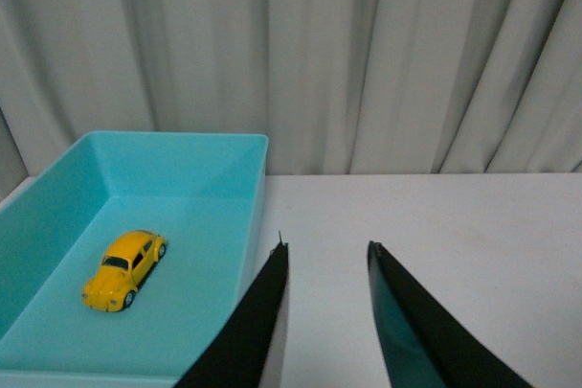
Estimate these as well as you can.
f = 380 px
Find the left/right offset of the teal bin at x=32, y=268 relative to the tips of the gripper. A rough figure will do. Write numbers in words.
Twenty-eight centimetres to the left
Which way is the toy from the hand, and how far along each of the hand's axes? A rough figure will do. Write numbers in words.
Seventeen centimetres to the left; twenty-one centimetres down; twenty-two centimetres forward
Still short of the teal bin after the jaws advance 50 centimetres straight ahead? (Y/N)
N
